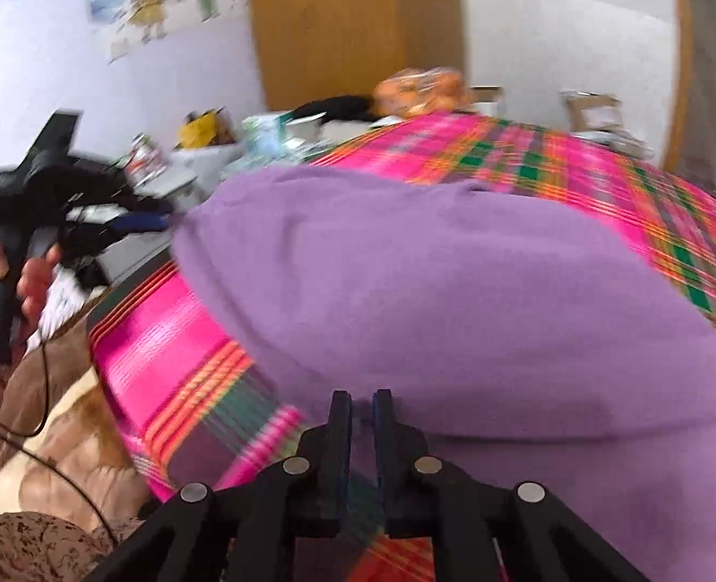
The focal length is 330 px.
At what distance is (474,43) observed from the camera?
1139mm

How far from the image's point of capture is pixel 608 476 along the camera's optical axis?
0.095 metres

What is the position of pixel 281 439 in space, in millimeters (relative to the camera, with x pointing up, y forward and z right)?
(-70, 144, -37)

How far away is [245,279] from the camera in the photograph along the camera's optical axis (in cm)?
19.8

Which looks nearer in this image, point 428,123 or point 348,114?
point 428,123

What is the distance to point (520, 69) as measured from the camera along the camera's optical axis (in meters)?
1.085

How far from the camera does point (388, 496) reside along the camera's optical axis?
0.066 m

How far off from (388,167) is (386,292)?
267mm

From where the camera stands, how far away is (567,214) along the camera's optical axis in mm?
168

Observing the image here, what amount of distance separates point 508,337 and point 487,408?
34 mm

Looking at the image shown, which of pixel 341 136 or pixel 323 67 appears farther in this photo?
pixel 323 67

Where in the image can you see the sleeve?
(5, 556)

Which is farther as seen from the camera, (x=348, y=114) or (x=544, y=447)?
(x=348, y=114)

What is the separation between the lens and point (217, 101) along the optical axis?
1.248 m

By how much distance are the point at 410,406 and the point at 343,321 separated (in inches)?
2.06

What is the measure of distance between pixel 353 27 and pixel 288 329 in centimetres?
121.3

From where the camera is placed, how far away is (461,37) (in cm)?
109.7

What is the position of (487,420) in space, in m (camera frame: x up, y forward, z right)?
(-0.053, 0.123, 0.054)

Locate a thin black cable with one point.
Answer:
(43,420)
